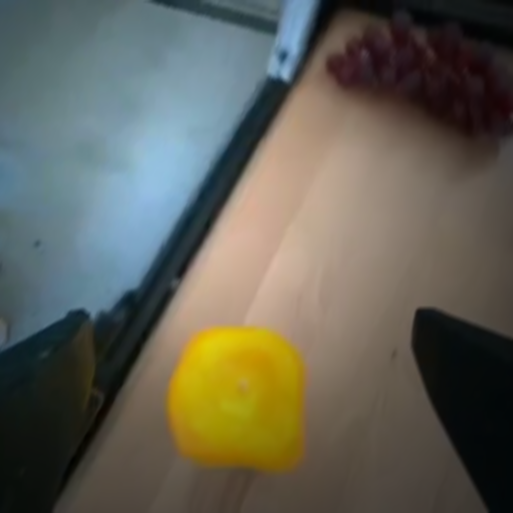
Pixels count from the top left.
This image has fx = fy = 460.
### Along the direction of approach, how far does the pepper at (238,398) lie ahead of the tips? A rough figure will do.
~8 cm

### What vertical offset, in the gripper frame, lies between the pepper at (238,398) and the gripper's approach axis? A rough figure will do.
8 cm down

